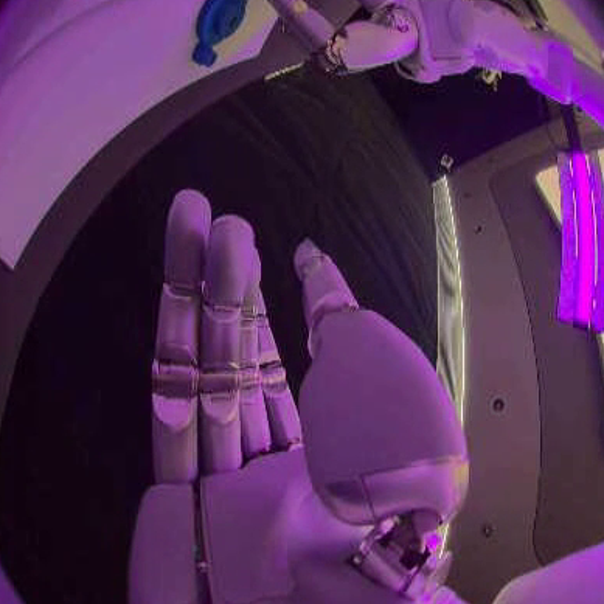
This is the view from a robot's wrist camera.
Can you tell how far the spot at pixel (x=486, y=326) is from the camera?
Roughly 1.41 meters.

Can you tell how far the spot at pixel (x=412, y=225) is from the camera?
Roughly 1.69 meters.

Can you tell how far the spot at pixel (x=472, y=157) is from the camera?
Roughly 2.12 meters.

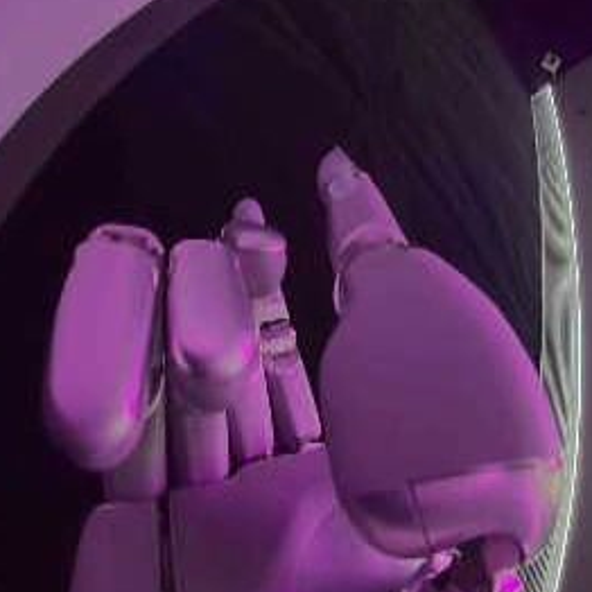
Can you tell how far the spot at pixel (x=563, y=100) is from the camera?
Roughly 1.86 meters.

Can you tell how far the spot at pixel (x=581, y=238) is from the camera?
Roughly 1.48 meters.

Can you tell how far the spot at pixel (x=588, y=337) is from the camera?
Roughly 1.27 meters.

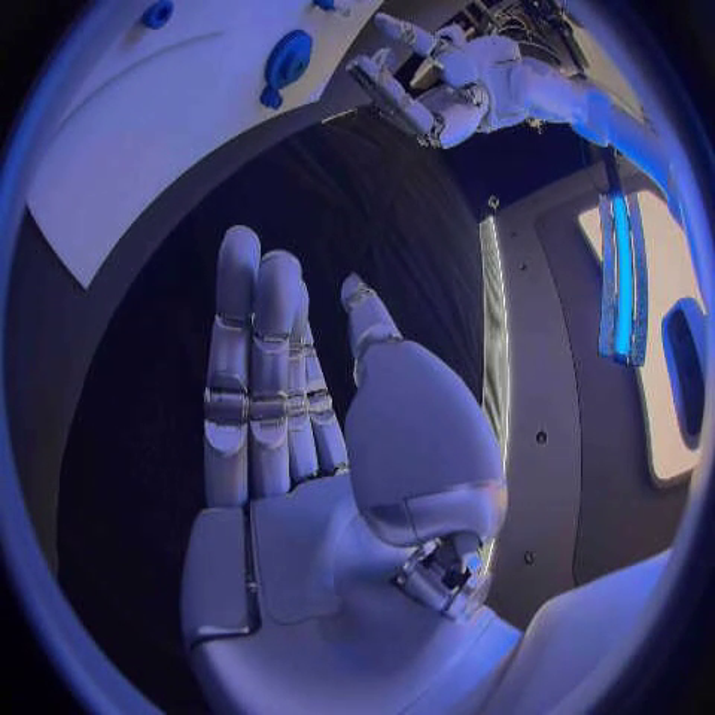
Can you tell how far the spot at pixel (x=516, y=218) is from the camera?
Roughly 1.94 meters.

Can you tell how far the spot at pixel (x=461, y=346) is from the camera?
Roughly 1.43 meters.

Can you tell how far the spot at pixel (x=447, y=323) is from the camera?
Roughly 1.30 meters.

